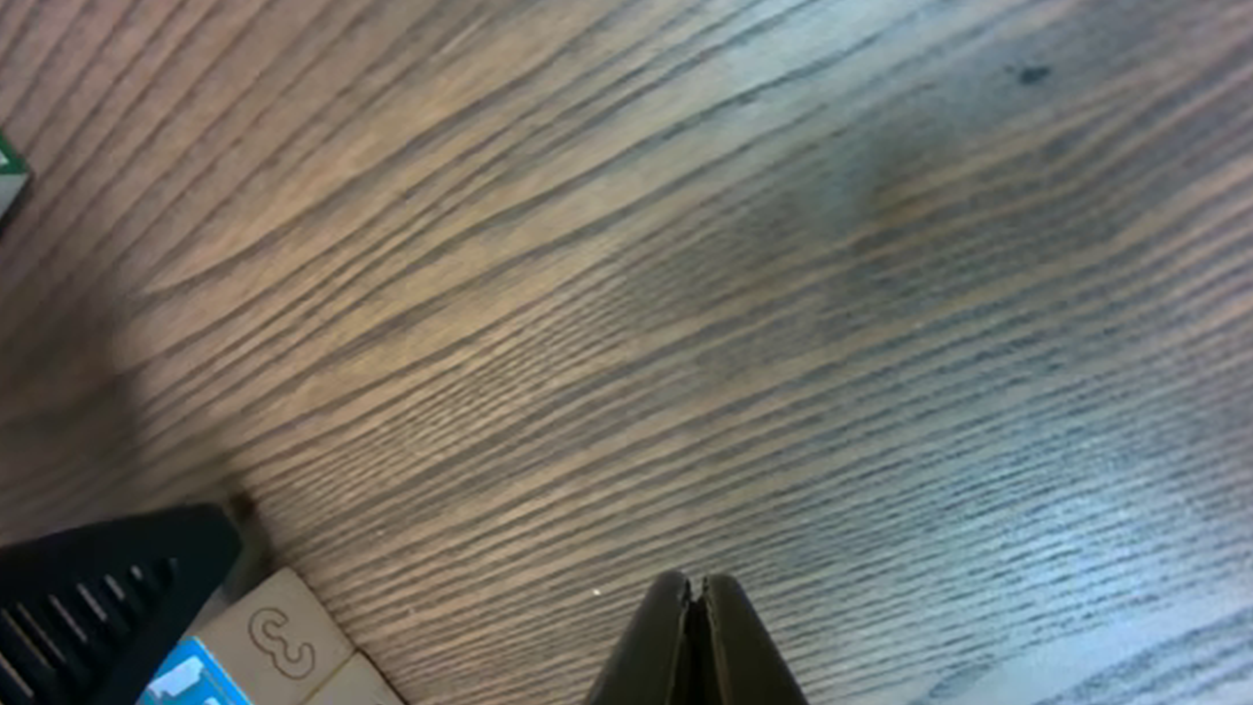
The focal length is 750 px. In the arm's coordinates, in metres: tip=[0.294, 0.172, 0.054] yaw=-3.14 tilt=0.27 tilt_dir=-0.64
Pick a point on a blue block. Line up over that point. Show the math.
Blue block: pixel (198, 703)
Going straight down, the gripper lands at: (761, 433)
Error right in the picture ≈ -0.127 m
Error up in the picture ≈ -0.070 m
Picture right, in the arm's axes = (cos(yaw), sin(yaw)) = (cos(-3.14), sin(-3.14)) = (-1.000, -0.002)
Picture up, in the arm's axes = (-sin(yaw), cos(yaw)) = (0.002, -1.000)
Move = error right × picture right + error up × picture up = -0.127 × (-1.000, -0.002) + (-0.070) × (0.002, -1.000) = (0.127, 0.070) m
Target = tip + move = (0.294, 0.172) + (0.127, 0.070) = (0.421, 0.242) m
Length of the move = √(0.127² + 0.070²) = 0.145 m
Lined up already (within 0.02 m)? 0.145 ≥ 0.02, so no
